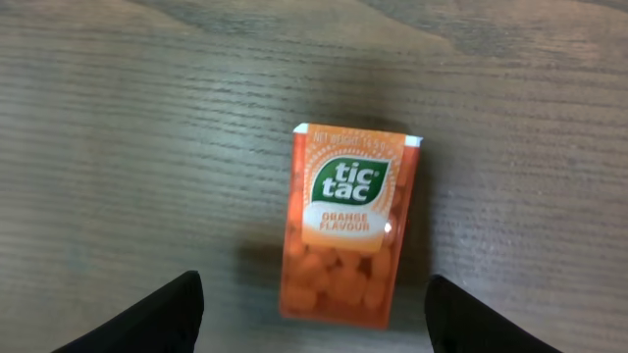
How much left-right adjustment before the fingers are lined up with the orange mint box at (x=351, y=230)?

Right 1.3cm

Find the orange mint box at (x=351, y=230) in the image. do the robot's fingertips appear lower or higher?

Lower

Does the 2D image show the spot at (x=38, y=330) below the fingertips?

Yes

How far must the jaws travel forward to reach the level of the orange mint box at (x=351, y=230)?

0.9cm

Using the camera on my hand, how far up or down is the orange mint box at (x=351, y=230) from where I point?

Up 1.8cm

